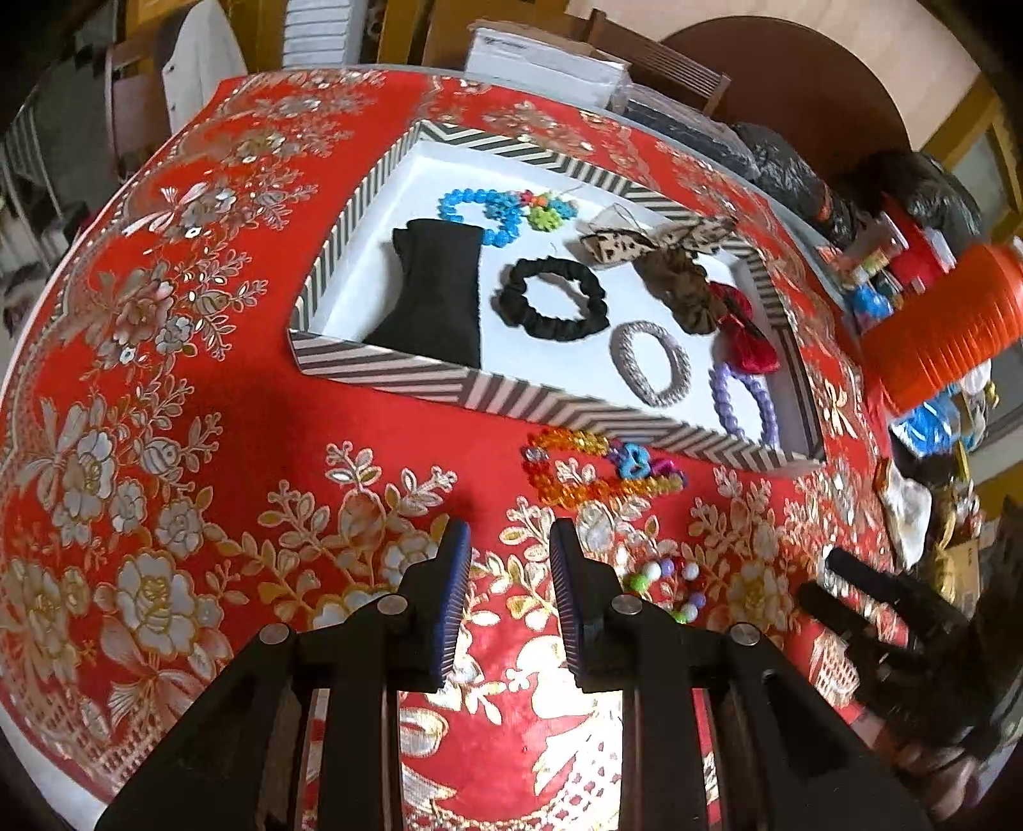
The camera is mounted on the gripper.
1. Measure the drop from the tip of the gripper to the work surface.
Approximately 4.0cm.
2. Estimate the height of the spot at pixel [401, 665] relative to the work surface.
Approximately 8.8cm.
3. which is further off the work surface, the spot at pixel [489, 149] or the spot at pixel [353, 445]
The spot at pixel [489, 149].
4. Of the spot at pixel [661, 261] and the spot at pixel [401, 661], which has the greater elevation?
The spot at pixel [401, 661].
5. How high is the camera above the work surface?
Approximately 16.9cm.
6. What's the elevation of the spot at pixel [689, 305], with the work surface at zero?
Approximately 1.5cm.
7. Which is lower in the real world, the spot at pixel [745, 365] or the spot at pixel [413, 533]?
The spot at pixel [413, 533].
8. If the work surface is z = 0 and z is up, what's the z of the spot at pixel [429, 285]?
Approximately 3.6cm.
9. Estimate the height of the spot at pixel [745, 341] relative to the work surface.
Approximately 2.1cm.
